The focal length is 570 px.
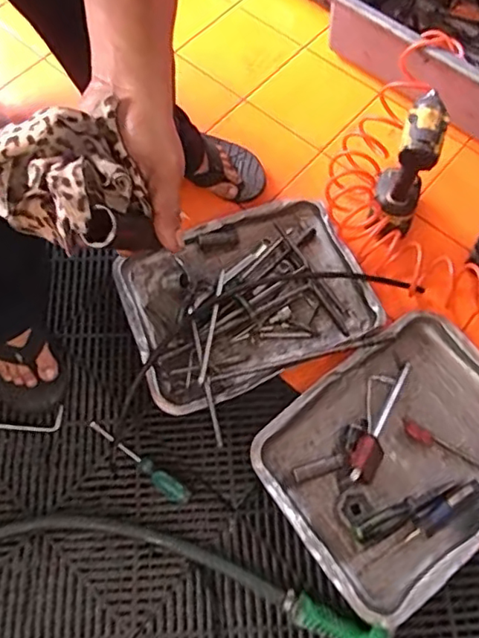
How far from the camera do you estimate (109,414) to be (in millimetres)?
908

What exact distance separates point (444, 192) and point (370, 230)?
22.5cm

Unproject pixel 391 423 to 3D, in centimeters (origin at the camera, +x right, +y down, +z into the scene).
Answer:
(23.5, 15.9, 92.2)

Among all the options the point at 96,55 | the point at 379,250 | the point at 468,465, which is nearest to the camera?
the point at 96,55

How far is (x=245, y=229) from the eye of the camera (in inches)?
40.15

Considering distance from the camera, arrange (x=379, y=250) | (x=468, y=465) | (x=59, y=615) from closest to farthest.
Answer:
(x=59, y=615), (x=468, y=465), (x=379, y=250)

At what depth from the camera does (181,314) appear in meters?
0.94

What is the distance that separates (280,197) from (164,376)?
0.39 meters

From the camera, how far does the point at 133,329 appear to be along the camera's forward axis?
2.994ft

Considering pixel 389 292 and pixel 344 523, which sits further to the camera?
pixel 389 292

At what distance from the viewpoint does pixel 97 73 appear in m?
0.39

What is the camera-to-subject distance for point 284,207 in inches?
40.72

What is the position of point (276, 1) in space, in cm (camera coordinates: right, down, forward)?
(8.7, -74.2, 126.8)

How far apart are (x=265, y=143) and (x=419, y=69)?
0.32 m

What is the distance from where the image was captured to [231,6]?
1.29 m

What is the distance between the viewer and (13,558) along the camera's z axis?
842mm

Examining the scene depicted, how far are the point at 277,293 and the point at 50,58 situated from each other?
0.72 metres

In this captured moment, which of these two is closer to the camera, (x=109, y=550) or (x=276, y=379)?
(x=109, y=550)

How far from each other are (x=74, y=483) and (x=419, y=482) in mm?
509

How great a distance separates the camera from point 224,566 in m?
0.83

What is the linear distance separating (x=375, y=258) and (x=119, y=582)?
2.078 ft

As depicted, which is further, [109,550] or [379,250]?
[379,250]

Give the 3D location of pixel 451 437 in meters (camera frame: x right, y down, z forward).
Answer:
(0.324, 0.178, 0.917)
